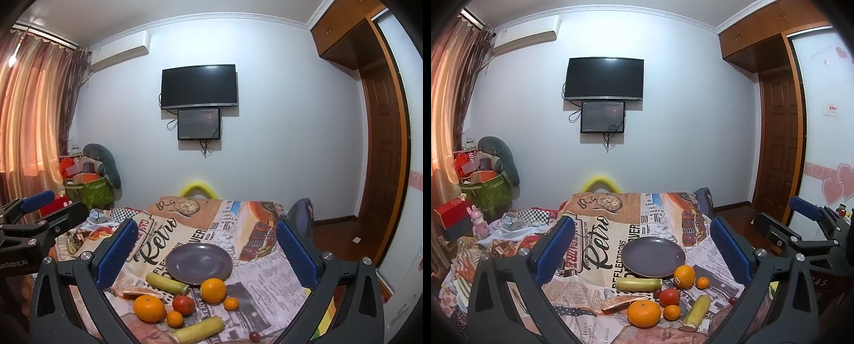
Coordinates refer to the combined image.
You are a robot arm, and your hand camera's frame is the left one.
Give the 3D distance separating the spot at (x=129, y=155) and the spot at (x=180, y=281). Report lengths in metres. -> 1.563
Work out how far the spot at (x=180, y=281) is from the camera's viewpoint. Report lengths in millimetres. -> 351
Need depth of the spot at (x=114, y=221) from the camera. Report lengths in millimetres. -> 835
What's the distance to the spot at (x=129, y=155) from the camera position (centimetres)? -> 162.0
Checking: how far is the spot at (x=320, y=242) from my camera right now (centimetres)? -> 129.2
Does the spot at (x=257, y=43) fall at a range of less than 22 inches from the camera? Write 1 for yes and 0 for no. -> 0
